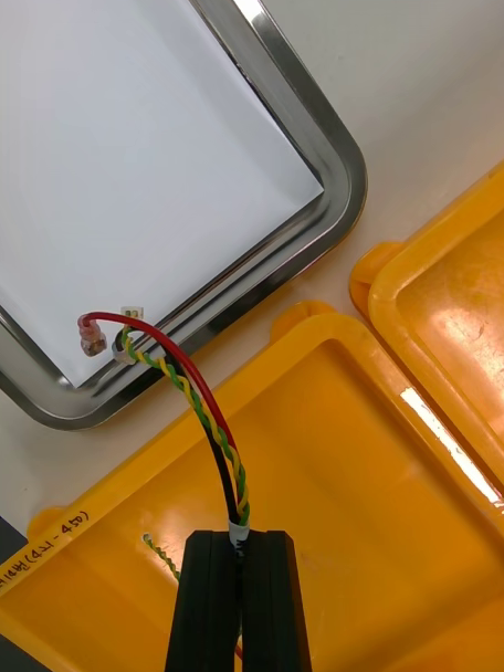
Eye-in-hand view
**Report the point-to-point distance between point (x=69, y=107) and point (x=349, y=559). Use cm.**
38.3

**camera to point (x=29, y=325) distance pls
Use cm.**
28.7

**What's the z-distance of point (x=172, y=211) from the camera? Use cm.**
27.0

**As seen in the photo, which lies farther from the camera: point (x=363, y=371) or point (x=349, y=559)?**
point (x=349, y=559)

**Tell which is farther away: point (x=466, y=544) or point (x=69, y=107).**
point (x=466, y=544)

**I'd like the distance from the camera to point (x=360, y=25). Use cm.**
25.0

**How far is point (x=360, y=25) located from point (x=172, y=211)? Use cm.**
15.3

